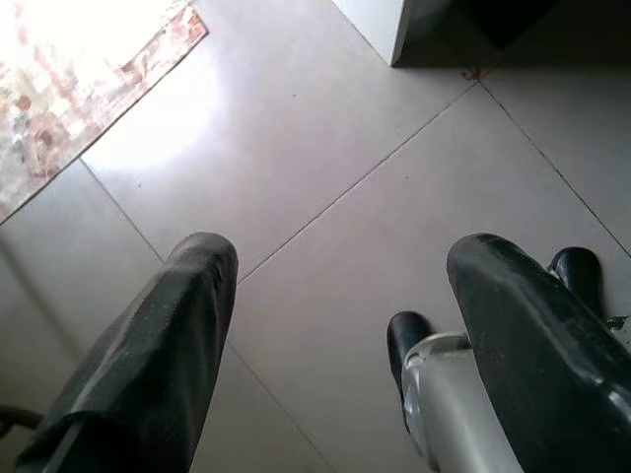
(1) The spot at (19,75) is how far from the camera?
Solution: The camera sees the spot at (19,75) at a depth of 69 centimeters.
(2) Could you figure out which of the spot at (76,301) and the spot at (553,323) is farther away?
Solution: Ranking the spot at (76,301) and the spot at (553,323) by depth, the farther comes out as the spot at (76,301).
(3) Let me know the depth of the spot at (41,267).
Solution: From where the picture was taken, the spot at (41,267) is about 71 centimeters away.
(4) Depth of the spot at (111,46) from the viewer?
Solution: By my estimate, the spot at (111,46) is 67 centimeters from the camera.
